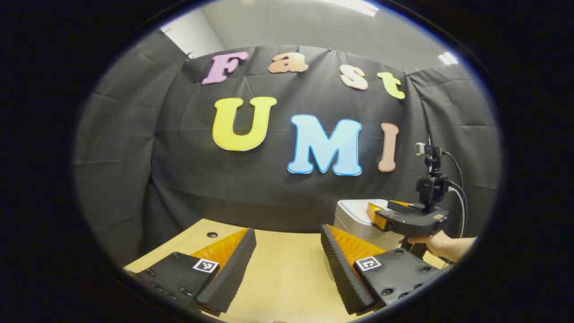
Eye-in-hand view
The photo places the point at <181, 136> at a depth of 70 centimetres.
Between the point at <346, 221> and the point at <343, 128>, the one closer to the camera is the point at <346, 221>.
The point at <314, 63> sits 69 centimetres from the camera.
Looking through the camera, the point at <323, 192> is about 71 centimetres away.
